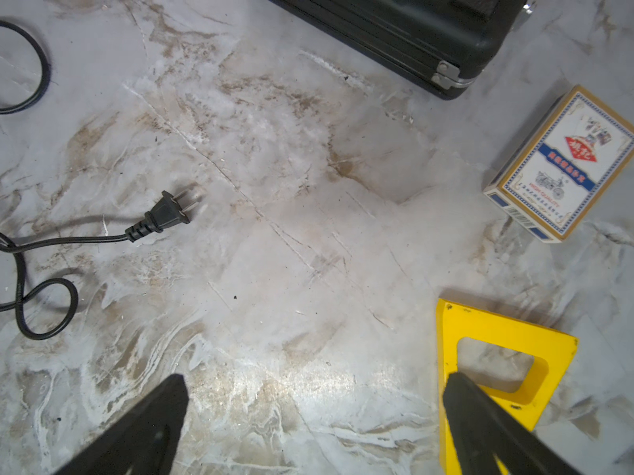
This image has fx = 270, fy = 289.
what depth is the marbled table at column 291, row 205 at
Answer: 22.2 cm.
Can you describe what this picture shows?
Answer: A marbled surface seen from above holds a black case, a black power cord with a plug, a small decorated box and a yellow frame-like object, with dark gripper fingers at the bottom edge.
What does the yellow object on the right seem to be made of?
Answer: Probably plastic or painted metal
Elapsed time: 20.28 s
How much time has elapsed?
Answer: 20.28 s
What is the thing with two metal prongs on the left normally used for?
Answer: It plugs into a wall outlet to supply electricity to a device.
